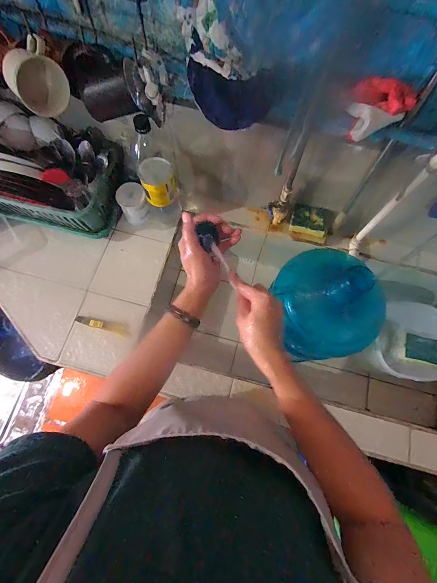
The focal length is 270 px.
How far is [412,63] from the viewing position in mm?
403

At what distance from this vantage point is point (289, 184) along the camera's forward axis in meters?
0.64

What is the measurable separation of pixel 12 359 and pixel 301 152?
112.9cm

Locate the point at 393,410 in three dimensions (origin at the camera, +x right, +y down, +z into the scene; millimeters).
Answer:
(606, 415, 929)

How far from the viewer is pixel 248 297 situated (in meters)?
0.39

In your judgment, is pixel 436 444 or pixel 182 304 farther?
pixel 436 444

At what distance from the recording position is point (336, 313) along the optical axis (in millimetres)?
573

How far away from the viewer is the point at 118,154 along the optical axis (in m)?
0.69

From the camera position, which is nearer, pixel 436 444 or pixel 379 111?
pixel 379 111

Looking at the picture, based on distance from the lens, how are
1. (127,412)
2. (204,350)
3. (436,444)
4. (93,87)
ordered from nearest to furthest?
(127,412) < (93,87) < (436,444) < (204,350)

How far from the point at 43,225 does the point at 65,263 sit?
0.12 meters

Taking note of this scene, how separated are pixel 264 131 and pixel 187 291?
0.41 meters

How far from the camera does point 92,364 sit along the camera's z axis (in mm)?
708

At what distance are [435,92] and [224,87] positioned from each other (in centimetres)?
35.1

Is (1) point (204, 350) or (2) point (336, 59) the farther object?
(1) point (204, 350)

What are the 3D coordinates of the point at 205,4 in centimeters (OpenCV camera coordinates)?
(-2.0, -43.0, 40.0)

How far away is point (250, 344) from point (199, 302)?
0.10 m

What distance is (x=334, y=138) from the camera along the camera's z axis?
1.734 feet

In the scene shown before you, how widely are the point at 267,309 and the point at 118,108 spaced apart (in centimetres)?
50.6

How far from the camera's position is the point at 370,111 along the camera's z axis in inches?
16.93

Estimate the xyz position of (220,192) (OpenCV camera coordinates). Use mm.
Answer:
(5, -294, 792)

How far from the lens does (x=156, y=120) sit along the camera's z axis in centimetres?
51.9

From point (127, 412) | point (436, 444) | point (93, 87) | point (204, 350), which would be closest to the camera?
point (127, 412)
